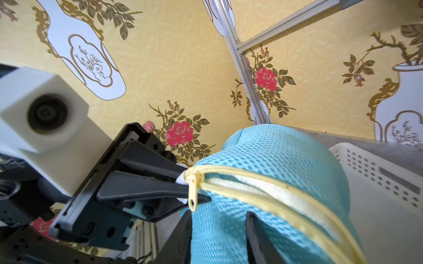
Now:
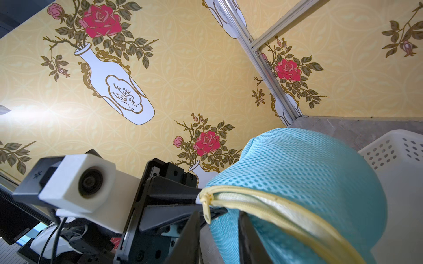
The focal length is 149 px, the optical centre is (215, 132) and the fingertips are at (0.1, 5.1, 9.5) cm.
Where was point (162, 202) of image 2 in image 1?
[133, 172]
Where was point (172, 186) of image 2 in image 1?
[152, 156]
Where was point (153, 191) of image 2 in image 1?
[127, 156]
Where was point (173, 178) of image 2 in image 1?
[153, 150]
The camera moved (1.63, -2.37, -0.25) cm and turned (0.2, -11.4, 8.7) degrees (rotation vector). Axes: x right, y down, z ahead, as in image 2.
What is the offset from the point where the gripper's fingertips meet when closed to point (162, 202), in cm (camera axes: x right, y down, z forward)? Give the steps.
Match in image 1: (133, 172)
Lens distortion: small, but non-square pixels can throw off triangulation
Depth ≈ 15.7 cm
Right of the camera ≈ -5.7 cm
Down from the camera ≈ 6.9 cm
Offset = (right, down, depth) − fingertips = (-5.7, 6.9, 15.7) − (0.1, 5.1, 9.5) = (-5.8, 1.8, 6.2) cm
Between the fingers? no
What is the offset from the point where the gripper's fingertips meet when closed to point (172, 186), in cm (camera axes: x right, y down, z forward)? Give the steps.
Match in image 1: (152, 156)
Lens distortion: small, but non-square pixels can throw off triangulation
Depth ≈ 15.2 cm
Right of the camera ≈ -4.5 cm
Down from the camera ≈ 5.1 cm
Offset = (right, down, depth) − fingertips = (-4.5, 5.1, 15.2) − (0.1, 5.1, 9.5) = (-4.6, 0.0, 5.7) cm
Between the fingers? no
